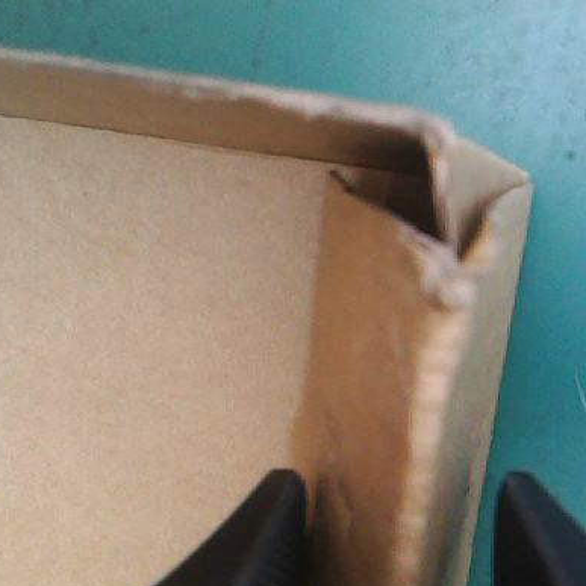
Measured sideways from the fingers, the position of the box @ (188, 283) is 2.1 inches to the left.
To aim directly at the box @ (188, 283), the end effector must shift, in its own camera frame, up.
Depth-wise, along the approach, the box @ (188, 283) lies in front of the fingers by 3.2 inches.
